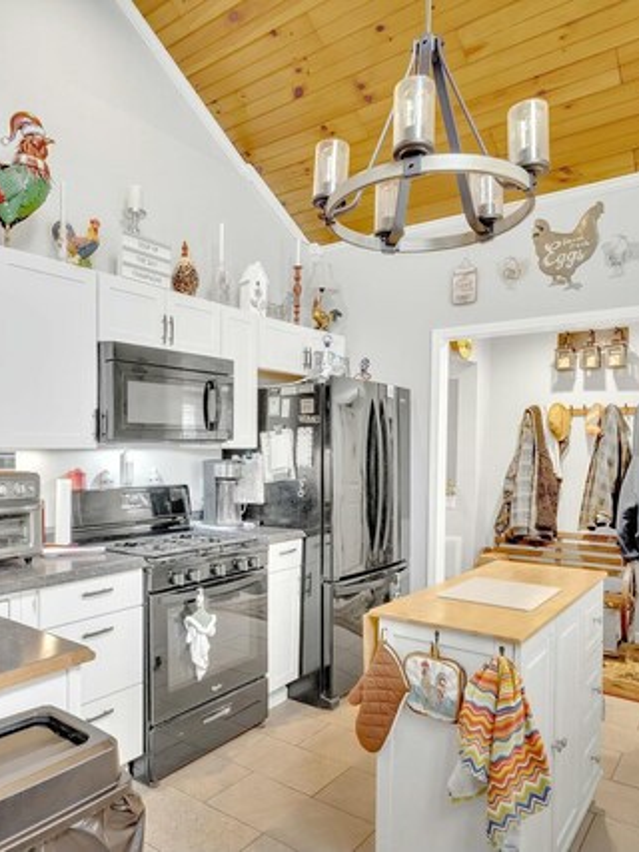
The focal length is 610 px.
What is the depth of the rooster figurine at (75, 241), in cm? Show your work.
Edges: (52, 239), (100, 239)
Physical size ≈ 22.3 cm
Size in pixels = 100 − 52 = 48 px
Distance = focal length × physical size ÷ size in pixels = 610 × 22.3 ÷ 48 = 283.4 cm
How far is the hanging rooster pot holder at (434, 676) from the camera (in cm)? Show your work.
Edges: (436, 640), (436, 719)
Physical size ≈ 22.3 cm
Size in pixels = 719 − 640 = 79 px
Distance = focal length × physical size ÷ size in pixels = 610 × 22.3 ÷ 79 = 172.2 cm
